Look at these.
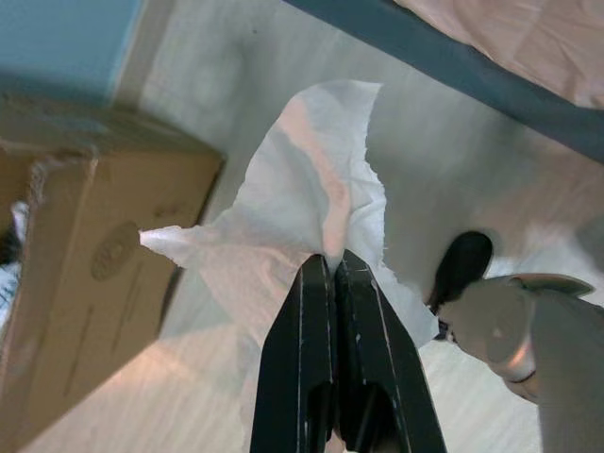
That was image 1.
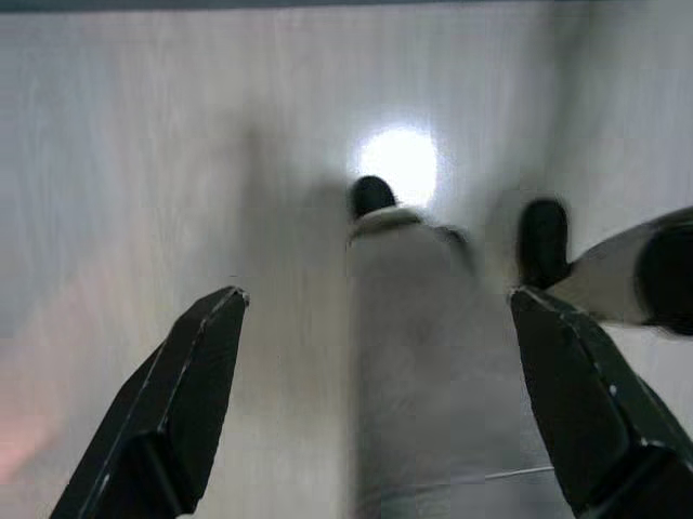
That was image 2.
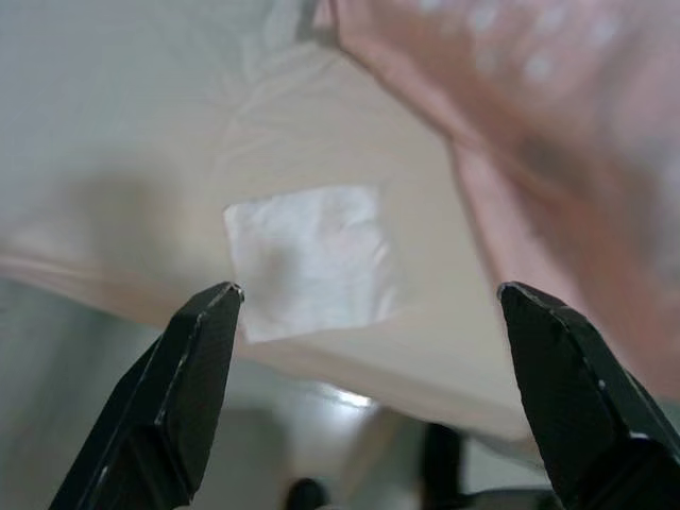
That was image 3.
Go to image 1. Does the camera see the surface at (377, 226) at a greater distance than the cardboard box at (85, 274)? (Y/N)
N.
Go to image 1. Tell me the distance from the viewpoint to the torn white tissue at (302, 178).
About 12.0cm.
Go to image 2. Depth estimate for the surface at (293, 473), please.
About 69.3cm.
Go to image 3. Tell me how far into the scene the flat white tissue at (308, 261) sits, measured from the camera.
About 27.7cm.
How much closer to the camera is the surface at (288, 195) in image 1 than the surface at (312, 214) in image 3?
16.0cm.
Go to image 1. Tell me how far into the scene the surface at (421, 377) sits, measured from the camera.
About 6.6cm.
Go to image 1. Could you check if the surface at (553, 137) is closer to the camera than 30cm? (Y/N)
N.
